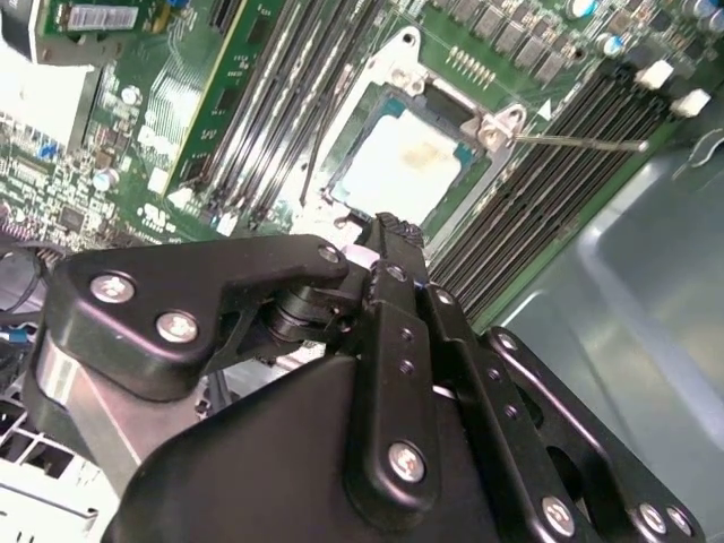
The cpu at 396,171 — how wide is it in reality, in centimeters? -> 4.3
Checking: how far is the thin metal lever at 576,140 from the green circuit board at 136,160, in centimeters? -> 20.3
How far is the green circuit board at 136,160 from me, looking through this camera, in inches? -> 8.5
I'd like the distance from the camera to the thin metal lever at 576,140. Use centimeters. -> 19.4
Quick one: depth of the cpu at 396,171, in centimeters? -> 20.1
